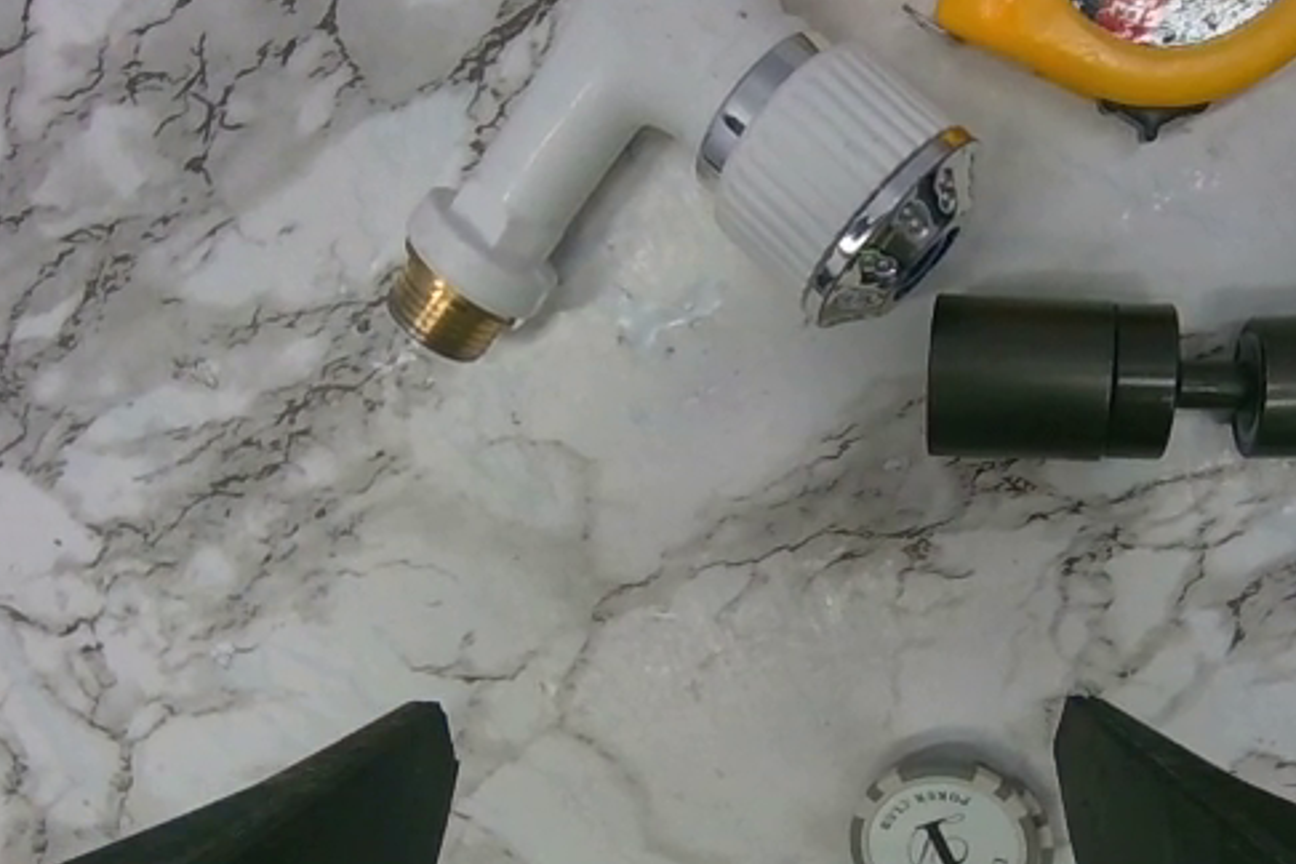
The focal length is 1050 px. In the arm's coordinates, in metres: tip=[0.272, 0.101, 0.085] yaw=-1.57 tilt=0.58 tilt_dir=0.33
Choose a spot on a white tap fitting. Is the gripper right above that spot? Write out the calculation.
White tap fitting: at (838, 177)
Where the gripper would land: (838, 573)
Error right in the picture ≈ 0.007 m
Error up in the picture ≈ 0.075 m
Picture right, in the arm's axes = (cos(yaw), sin(yaw)) = (cos(-1.57), sin(-1.57)) = (0.001, -1.000)
Picture up, in the arm's axes = (-sin(yaw), cos(yaw)) = (1.000, 0.001)
Move = error right × picture right + error up × picture up = 0.007 × (0.001, -1.000) + 0.075 × (1.000, 0.001) = (0.075, -0.007) m
Target = tip + move = (0.272, 0.101) + (0.075, -0.007) = (0.347, 0.094) m
Length of the move = √(0.075² + (-0.007)²) = 0.075 m
Lined up (within 0.02 m)? 0.075 ≥ 0.02, so no
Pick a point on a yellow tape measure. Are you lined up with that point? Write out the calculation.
Yellow tape measure: at (1142, 25)
Where the gripper would land: (838, 573)
Error right in the picture ≈ 0.049 m
Error up in the picture ≈ 0.096 m
Picture right, in the arm's axes = (cos(yaw), sin(yaw)) = (cos(-1.57), sin(-1.57)) = (0.001, -1.000)
Picture up, in the arm's axes = (-sin(yaw), cos(yaw)) = (1.000, 0.001)
Move = error right × picture right + error up × picture up = 0.049 × (0.001, -1.000) + 0.096 × (1.000, 0.001) = (0.096, -0.049) m
Target = tip + move = (0.272, 0.101) + (0.096, -0.049) = (0.368, 0.052) m
Length of the move = √(0.096² + (-0.049)²) = 0.108 m
Lined up (within 0.02 m)? 0.108 ≥ 0.02, so no
